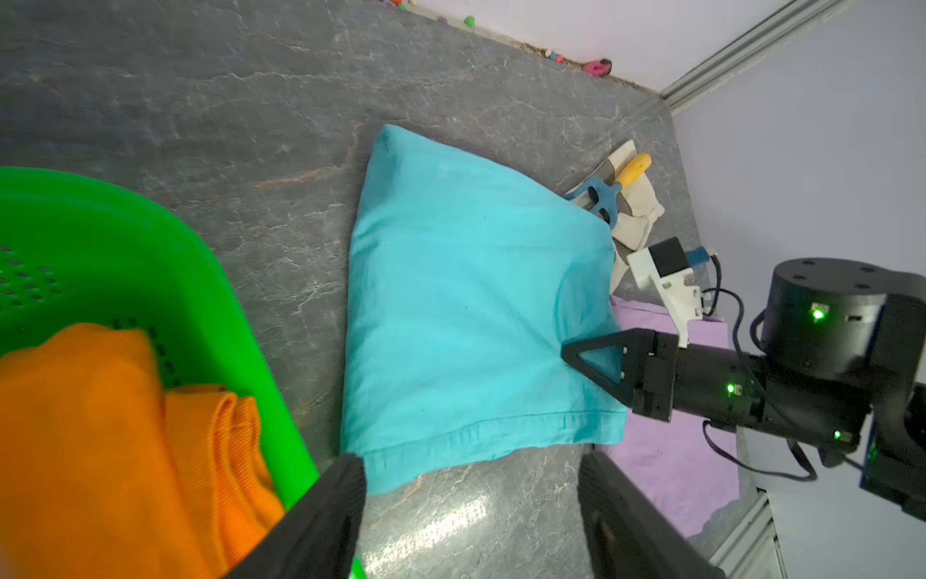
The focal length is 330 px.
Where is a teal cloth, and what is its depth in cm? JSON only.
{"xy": [483, 262], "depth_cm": 30.5}
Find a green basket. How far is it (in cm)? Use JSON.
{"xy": [101, 260], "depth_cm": 15.8}
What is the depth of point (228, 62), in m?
0.26
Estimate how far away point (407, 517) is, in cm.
27.3
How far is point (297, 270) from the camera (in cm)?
26.0
